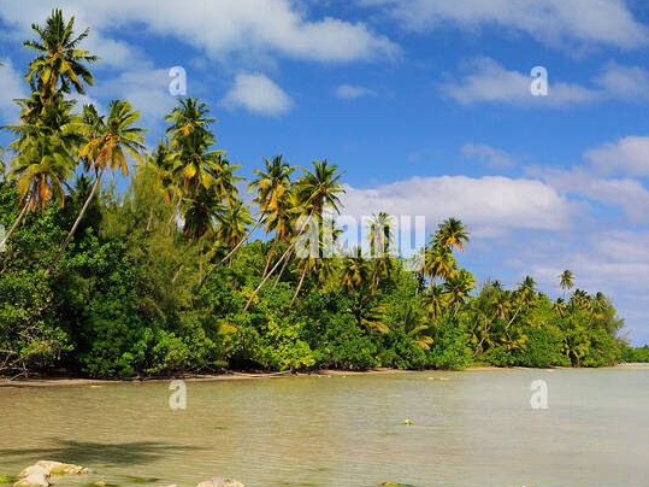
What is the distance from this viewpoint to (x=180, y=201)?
186 ft

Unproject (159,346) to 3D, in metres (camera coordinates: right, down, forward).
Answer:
(-9.34, 5.92, 48.98)

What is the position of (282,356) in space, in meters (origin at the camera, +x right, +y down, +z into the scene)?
(-3.00, 8.23, 62.01)

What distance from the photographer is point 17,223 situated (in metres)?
41.7

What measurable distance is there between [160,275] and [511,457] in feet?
110

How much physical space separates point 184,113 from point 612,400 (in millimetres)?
33109

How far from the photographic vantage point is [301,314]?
224ft

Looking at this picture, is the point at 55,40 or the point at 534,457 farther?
the point at 55,40

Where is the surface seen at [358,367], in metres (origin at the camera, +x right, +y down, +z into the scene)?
(3.13, 11.27, 77.26)

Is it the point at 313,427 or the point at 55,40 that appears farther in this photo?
the point at 55,40

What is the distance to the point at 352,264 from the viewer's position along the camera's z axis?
255ft

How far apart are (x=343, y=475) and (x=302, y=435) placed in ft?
23.9

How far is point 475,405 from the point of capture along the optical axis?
123 feet

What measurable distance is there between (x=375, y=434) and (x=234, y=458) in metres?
6.88

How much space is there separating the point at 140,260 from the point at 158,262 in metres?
1.02

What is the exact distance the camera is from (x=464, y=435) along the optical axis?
2407 cm

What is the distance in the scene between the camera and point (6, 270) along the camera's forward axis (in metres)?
40.9

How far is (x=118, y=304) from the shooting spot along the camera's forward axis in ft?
154

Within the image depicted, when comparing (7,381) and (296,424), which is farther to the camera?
(7,381)

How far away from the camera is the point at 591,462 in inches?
740

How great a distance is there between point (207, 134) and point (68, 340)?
1996cm

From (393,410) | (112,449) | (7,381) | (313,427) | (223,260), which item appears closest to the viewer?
(112,449)

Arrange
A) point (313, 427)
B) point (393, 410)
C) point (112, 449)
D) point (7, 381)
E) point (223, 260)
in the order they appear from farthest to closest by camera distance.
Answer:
1. point (223, 260)
2. point (7, 381)
3. point (393, 410)
4. point (313, 427)
5. point (112, 449)
